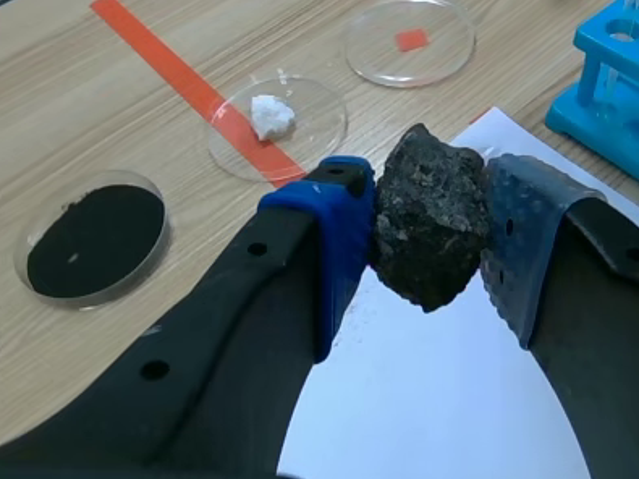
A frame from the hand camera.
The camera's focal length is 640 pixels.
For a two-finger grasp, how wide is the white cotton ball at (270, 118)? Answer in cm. The width of the white cotton ball at (270, 118) is 2.7 centimetres.
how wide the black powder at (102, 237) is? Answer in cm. The estimated width of the black powder at (102, 237) is 8.2 centimetres.
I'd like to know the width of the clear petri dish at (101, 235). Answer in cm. A grasp on the clear petri dish at (101, 235) requires a jaw opening of about 9.1 centimetres.
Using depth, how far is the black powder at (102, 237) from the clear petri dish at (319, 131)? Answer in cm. The 3D distance between the black powder at (102, 237) and the clear petri dish at (319, 131) comes to 14.6 centimetres.
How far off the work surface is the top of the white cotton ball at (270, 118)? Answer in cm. Measured up from the work surface, the highest point of the white cotton ball at (270, 118) is at 1.6 centimetres.
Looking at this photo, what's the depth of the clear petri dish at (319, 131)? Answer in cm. The estimated depth of the clear petri dish at (319, 131) from the camera is 41.2 centimetres.
